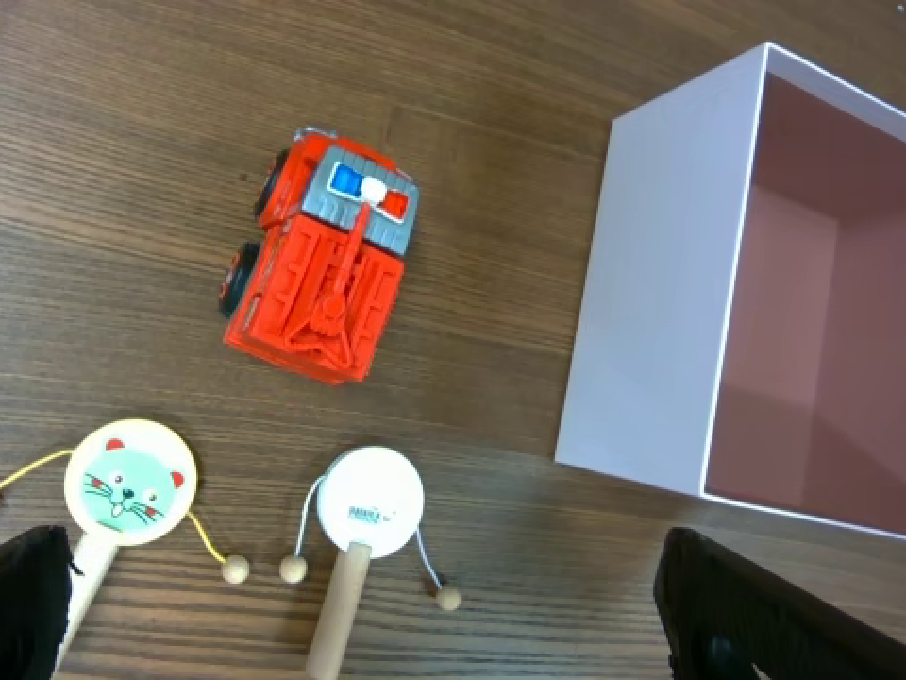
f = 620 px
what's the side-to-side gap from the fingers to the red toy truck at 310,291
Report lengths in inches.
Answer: Just about 0.7 inches left.
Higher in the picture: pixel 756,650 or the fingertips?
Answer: In the picture, the fingertips appear higher than pixel 756,650.
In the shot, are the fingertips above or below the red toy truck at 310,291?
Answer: The fingertips appear below the red toy truck at 310,291 in the shot.
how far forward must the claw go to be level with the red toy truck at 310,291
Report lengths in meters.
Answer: Estimated 0.124 meters.
